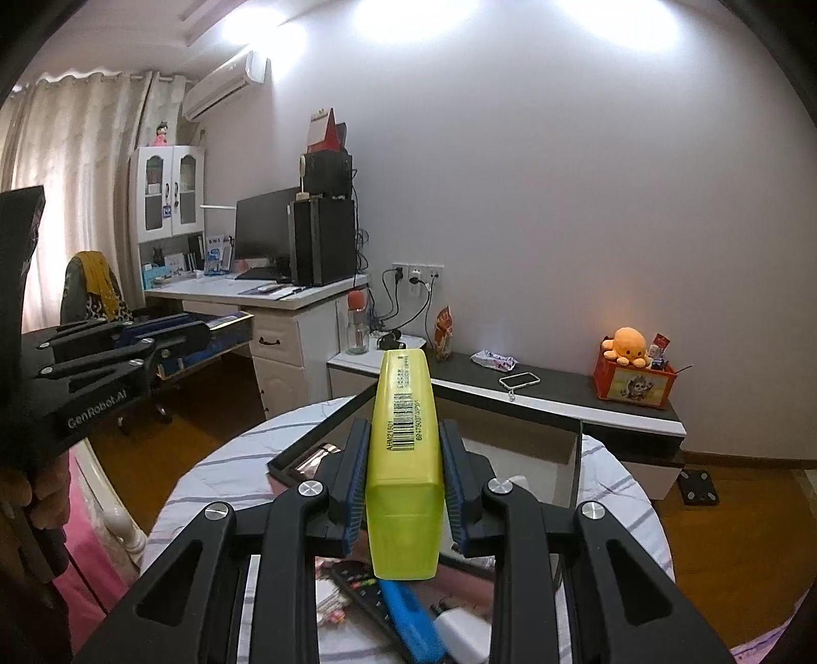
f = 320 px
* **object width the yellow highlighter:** 2 cm
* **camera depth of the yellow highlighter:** 9 cm
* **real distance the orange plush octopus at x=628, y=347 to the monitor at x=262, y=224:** 178 cm
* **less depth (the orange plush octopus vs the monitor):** The orange plush octopus
